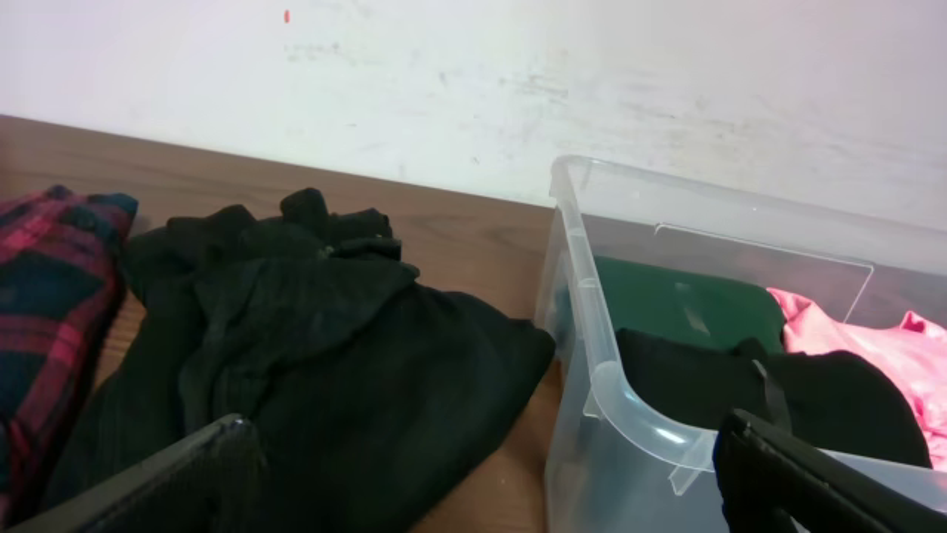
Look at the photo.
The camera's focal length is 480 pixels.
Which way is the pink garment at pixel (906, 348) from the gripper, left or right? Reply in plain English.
In this image, the pink garment at pixel (906, 348) sits on the gripper's right.

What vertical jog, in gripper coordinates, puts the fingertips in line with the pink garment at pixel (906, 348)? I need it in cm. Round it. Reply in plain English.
The gripper's vertical error to the pink garment at pixel (906, 348), expressed in its own frame, is 15 cm down.

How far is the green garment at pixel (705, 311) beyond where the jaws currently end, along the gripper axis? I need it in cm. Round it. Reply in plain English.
Moving straight along its axis, the tool tip reaches the level of the green garment at pixel (705, 311) after 22 cm.

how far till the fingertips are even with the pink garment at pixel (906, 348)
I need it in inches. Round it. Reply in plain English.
Ignoring sideways offset, the pink garment at pixel (906, 348) is ahead of the fingertips along the tool axis by 9 in.

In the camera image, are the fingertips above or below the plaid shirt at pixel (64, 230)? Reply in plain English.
In the camera image, the fingertips are below the plaid shirt at pixel (64, 230).

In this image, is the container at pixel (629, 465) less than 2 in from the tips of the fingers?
Nope

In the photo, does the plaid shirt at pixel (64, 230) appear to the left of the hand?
Yep

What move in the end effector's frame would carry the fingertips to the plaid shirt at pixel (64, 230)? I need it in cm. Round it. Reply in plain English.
In the gripper's frame, the offset from the fingertips to the plaid shirt at pixel (64, 230) is 28 cm left, 5 cm down and 23 cm forward.

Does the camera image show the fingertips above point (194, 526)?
Yep.

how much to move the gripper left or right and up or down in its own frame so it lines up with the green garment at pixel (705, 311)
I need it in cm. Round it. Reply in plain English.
To center the green garment at pixel (705, 311) on the tool axis, the gripper moves 16 cm right and 10 cm down.

